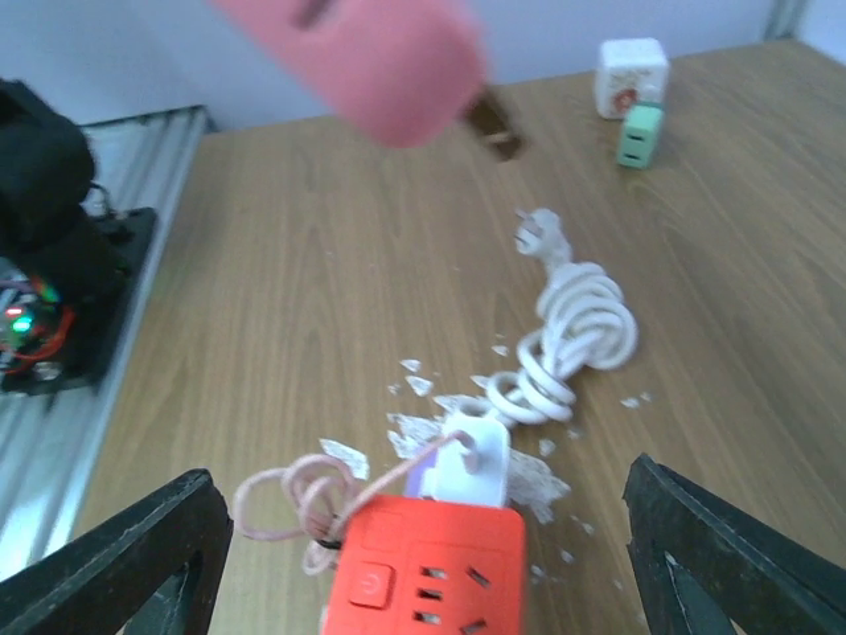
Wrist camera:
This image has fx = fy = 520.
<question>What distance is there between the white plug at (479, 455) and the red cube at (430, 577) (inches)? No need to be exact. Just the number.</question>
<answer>2</answer>
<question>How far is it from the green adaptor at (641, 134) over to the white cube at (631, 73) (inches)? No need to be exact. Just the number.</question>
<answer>3</answer>
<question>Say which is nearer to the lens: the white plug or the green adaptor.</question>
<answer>white plug</answer>
